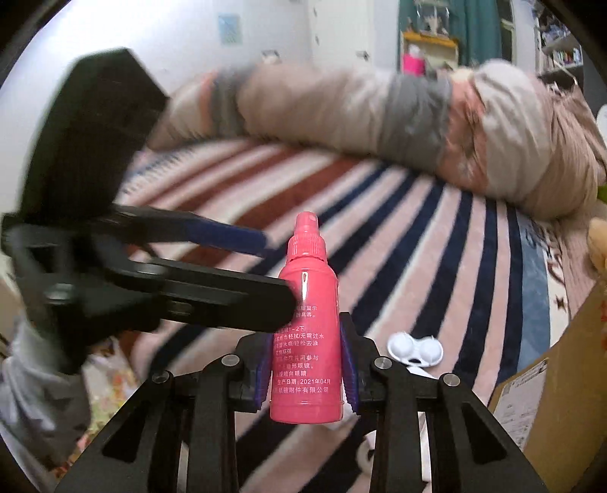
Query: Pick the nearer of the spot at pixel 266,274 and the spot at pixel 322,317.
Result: The spot at pixel 322,317.
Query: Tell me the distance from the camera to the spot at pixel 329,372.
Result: Around 8.6cm.
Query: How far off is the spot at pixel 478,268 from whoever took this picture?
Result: Around 27.9cm.
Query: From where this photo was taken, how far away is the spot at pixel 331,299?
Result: Around 10.7cm.
